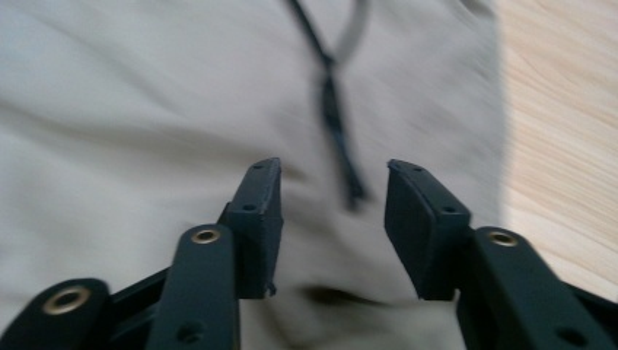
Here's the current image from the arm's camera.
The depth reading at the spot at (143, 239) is 11.1 centimeters.
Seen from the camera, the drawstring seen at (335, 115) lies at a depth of 16.0 centimeters.
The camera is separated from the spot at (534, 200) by 15.1 centimeters.
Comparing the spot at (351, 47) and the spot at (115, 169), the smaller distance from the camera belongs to the spot at (115, 169).
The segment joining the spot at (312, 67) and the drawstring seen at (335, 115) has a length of 3.2 centimeters.
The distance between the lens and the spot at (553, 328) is 4.7 centimeters.
